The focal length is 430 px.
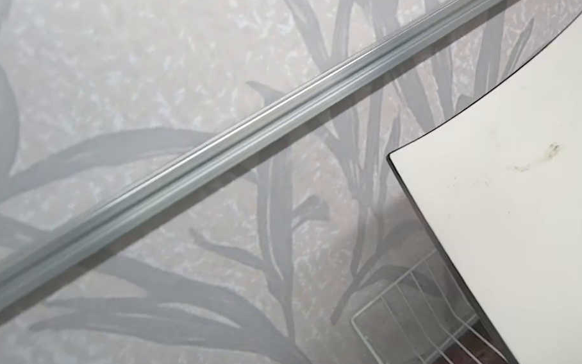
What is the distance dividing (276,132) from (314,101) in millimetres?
52

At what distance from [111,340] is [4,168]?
0.606 ft

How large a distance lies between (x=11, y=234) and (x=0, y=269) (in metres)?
0.05

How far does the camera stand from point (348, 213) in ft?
1.83

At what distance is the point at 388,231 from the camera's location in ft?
1.90

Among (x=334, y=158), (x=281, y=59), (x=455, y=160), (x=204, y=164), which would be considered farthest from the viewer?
(x=334, y=158)

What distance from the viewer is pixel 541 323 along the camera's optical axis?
169mm

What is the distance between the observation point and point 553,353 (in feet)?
0.51

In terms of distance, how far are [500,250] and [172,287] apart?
1.297 ft

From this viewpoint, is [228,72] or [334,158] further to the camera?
[334,158]

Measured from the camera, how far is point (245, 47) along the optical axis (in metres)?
0.49

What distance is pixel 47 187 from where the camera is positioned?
1.561 feet

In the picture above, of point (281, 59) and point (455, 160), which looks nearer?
point (455, 160)

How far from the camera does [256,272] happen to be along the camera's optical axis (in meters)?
0.54

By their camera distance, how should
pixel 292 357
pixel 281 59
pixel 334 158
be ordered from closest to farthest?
pixel 281 59 → pixel 334 158 → pixel 292 357

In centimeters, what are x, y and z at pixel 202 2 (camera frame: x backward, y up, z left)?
(-47.2, 16.8, 8.2)

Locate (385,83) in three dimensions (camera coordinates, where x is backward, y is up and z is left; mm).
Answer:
(-536, 117, -121)

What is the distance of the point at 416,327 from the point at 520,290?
0.46 metres

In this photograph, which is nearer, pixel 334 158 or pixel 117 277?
pixel 117 277

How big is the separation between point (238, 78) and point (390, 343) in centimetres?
39.2

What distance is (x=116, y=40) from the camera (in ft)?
1.52

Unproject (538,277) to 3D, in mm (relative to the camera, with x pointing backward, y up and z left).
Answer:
(-185, -43, -118)

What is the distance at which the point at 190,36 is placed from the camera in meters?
0.48
